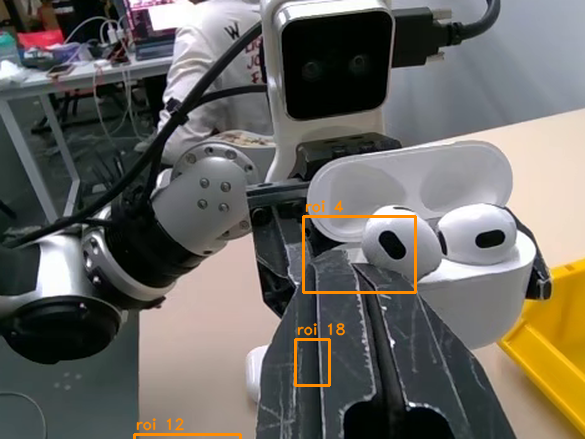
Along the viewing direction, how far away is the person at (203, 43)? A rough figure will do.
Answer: approximately 98 centimeters
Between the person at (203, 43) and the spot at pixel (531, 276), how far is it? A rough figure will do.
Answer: approximately 96 centimeters
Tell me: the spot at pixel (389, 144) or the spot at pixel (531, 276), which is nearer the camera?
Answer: the spot at pixel (531, 276)
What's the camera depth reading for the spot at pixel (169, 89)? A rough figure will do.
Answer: approximately 100 centimeters
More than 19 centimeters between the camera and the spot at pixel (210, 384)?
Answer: yep
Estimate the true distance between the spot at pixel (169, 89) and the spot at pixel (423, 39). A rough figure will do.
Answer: approximately 89 centimeters
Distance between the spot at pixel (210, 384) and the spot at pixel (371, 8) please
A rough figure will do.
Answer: approximately 30 centimeters
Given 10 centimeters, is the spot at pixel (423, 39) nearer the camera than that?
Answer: nope
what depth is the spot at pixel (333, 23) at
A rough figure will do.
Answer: approximately 16 centimeters
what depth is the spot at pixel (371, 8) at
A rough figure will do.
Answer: approximately 16 centimeters
